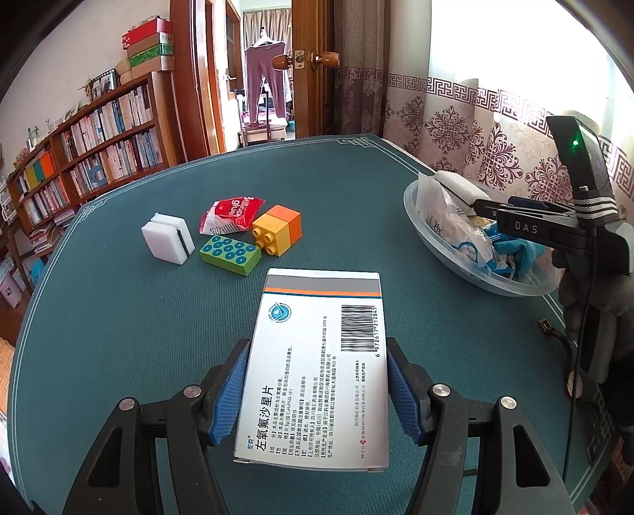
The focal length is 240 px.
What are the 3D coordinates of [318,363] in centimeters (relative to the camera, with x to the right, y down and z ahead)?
(0.0, 3.7, 10.3)

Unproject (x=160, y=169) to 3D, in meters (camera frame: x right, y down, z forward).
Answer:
(-0.814, -0.559, 0.970)

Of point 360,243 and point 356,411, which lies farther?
point 360,243

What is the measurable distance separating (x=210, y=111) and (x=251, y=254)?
1.444m

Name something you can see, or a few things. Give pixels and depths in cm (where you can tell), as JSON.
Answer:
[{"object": "green table mat", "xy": [119, 317], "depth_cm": 18.7}, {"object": "clear plastic bowl", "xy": [420, 222]}]

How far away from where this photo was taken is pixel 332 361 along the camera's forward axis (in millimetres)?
104

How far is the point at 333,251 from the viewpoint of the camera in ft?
0.806

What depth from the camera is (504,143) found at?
0.286m

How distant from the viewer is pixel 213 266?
9.19 inches

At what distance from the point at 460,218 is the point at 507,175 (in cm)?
25.9

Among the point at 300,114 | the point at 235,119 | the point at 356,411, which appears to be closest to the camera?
the point at 356,411

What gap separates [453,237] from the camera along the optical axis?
20.8cm

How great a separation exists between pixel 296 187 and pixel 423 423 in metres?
0.336

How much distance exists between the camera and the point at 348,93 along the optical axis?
2.338ft

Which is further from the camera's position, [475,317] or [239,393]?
[475,317]

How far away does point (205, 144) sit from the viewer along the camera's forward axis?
3.680 ft

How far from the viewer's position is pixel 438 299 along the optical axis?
0.668 feet
